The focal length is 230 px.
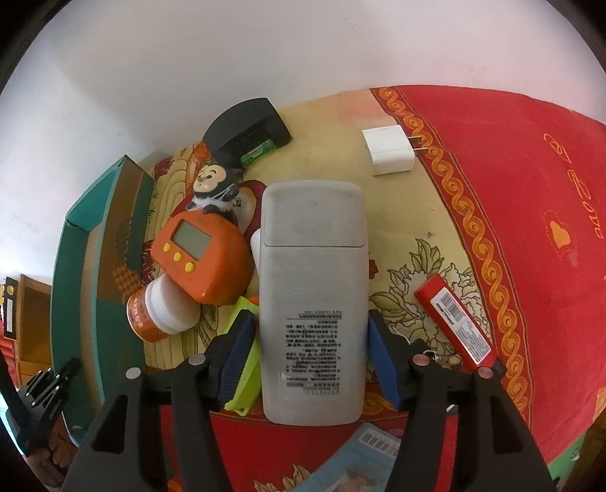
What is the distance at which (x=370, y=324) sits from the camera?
0.100 meters

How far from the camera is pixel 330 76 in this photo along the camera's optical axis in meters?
0.170

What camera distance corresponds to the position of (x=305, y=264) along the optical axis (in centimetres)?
10.4

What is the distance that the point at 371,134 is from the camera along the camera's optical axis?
14.3 cm

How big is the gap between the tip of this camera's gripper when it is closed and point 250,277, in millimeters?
46

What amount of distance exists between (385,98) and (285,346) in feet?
0.719

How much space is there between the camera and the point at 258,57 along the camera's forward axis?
0.142m

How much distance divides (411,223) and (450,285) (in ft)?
0.153

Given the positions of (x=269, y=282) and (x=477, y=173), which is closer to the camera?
(x=269, y=282)

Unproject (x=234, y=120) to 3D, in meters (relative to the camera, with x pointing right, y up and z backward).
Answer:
(-0.057, 0.104, -0.153)

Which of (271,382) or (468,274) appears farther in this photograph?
(468,274)

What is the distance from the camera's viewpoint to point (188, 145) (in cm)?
21.8

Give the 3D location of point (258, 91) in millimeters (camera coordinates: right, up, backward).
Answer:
(-47, 153, -177)

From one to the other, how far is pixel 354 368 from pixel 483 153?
0.615ft

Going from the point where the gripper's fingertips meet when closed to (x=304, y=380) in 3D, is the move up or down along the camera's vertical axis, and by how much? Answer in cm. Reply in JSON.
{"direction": "down", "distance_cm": 2.2}

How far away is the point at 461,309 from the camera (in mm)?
106

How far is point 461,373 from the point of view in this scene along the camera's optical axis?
0.064 meters

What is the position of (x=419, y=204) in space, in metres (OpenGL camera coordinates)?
(0.074, 0.033, -0.140)

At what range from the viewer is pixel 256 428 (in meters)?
0.120

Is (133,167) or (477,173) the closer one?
(477,173)

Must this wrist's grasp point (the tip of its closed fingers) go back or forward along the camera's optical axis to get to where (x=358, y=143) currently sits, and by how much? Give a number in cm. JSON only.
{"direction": "forward", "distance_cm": 3.6}

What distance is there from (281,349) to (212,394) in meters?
0.043

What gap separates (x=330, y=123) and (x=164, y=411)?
11.46 inches

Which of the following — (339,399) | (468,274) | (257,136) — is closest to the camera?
(339,399)

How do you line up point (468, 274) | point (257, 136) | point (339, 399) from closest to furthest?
point (339, 399)
point (468, 274)
point (257, 136)

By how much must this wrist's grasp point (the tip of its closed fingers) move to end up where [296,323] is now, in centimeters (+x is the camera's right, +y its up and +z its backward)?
(-0.6, 0.6, 2.9)

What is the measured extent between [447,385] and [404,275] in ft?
0.255
